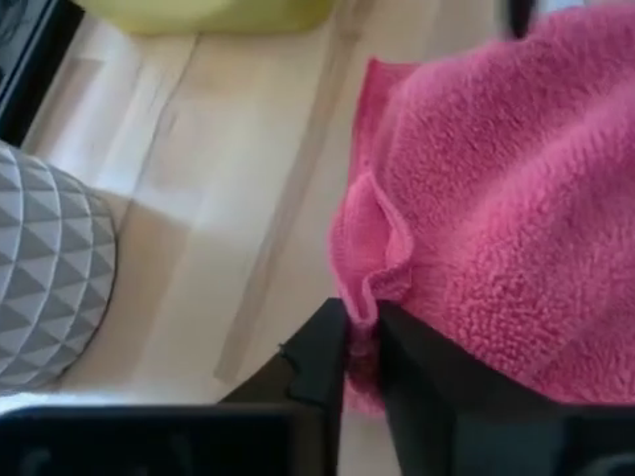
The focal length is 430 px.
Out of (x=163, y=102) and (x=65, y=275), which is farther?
(x=163, y=102)

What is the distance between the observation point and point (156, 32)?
269 mm

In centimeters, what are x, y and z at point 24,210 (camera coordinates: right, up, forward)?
(-12.9, 1.2, 18.8)

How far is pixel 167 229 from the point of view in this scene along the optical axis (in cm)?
22.4

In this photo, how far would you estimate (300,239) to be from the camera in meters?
0.19

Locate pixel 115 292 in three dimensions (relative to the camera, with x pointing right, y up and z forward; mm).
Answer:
(-107, -29, 227)

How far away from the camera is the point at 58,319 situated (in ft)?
0.66

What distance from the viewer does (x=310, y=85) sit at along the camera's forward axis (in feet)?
0.69

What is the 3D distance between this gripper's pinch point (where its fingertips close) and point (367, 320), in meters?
0.01

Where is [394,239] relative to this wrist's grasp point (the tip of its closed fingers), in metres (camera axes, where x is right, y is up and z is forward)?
(0.012, 0.020, 0.015)

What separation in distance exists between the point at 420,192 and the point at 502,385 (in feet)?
0.27

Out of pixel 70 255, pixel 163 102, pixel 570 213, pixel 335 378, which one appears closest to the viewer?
pixel 335 378

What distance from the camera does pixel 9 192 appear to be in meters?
0.18

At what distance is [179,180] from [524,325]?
0.18 metres

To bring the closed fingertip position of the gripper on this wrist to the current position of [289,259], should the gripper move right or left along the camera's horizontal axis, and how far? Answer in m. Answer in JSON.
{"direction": "left", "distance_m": 0.023}

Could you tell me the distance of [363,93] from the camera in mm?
164

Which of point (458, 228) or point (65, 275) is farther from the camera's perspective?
point (65, 275)

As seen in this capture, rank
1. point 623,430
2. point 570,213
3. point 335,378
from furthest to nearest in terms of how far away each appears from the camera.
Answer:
1. point 570,213
2. point 335,378
3. point 623,430

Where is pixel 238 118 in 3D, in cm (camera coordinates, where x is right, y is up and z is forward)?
(-4.1, 6.3, 22.5)

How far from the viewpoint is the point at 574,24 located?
13.0cm

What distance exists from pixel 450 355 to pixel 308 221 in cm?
12.2

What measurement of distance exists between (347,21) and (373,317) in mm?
172

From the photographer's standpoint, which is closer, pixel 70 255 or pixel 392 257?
pixel 392 257

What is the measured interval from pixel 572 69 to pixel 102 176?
0.25 m

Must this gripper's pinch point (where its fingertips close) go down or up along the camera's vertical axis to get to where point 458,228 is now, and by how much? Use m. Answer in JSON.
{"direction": "up", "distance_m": 0.023}

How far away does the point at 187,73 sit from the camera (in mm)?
253
